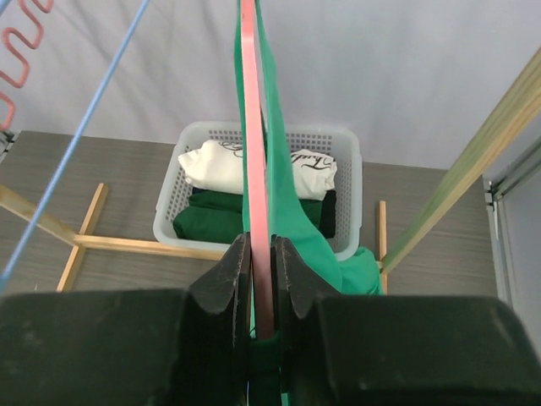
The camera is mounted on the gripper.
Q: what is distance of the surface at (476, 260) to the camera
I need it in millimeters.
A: Its depth is about 601 millimeters.
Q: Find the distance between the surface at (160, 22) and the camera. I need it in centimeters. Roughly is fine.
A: Maybe 50 centimeters.
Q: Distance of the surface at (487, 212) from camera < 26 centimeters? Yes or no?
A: no
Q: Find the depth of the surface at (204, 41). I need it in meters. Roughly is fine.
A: Looks like 0.52 meters.
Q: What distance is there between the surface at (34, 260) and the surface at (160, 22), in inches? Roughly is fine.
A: Around 21 inches.
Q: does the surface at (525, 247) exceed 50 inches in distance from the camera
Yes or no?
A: no
